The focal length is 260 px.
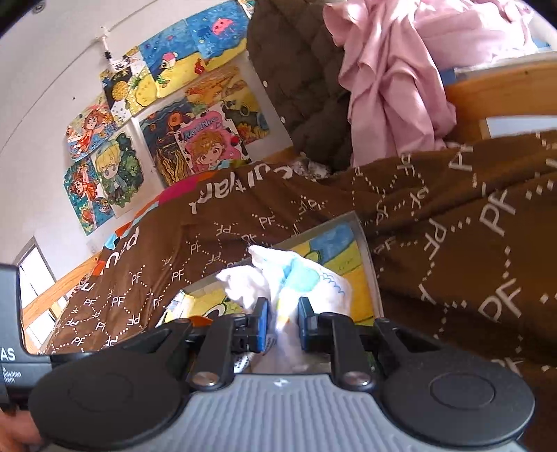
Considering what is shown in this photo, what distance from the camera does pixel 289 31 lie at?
0.52 meters

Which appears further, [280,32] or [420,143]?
[280,32]

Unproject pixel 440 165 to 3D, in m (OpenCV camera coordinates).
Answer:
(0.157, -0.075, 0.212)

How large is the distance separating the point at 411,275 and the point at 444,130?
0.21 metres

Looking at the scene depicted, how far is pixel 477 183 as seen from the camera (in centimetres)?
15.3

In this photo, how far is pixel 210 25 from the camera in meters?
0.84

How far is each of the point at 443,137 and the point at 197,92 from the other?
40.25 inches

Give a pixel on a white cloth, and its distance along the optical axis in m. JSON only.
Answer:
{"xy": [289, 278], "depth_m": 0.147}

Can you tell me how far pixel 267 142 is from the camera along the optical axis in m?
1.03

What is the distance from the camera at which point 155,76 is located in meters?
0.90

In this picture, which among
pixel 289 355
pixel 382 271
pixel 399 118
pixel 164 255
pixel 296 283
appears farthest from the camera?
pixel 164 255

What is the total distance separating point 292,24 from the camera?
19.79 inches

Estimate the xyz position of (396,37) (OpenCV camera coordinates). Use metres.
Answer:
(0.171, -0.306, 0.267)

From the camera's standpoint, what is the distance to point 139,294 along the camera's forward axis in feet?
1.70

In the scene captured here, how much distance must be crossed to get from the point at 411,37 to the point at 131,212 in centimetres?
124.3

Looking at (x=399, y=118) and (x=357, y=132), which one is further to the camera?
(x=357, y=132)

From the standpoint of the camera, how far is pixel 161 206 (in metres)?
0.69

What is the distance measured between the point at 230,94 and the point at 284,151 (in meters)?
0.35
